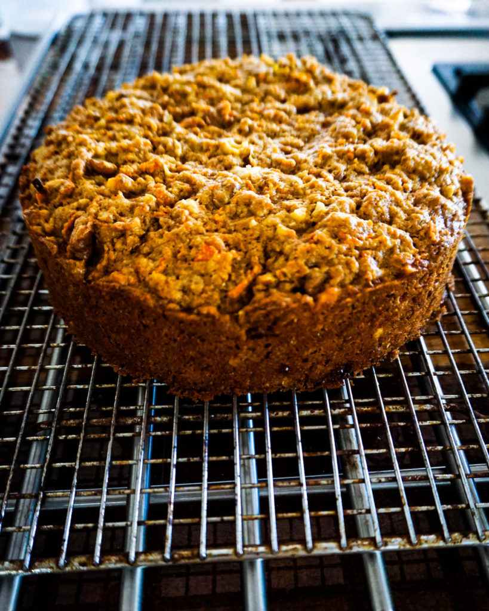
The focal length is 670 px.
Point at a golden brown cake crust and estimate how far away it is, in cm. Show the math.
Position in the image: (246, 224)
Endpoints: (29, 227), (466, 218)
Apparent size = sqrt((466 - 29)^2 + (227 - 218)^2) = 437 px
Physical size ≈ 22.0 cm
Depth = focal length * physical size / apparent size = 670 * 22.0 / 437 = 33.7 cm
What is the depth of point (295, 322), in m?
0.308
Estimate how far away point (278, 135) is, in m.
0.390
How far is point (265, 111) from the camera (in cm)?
40.5
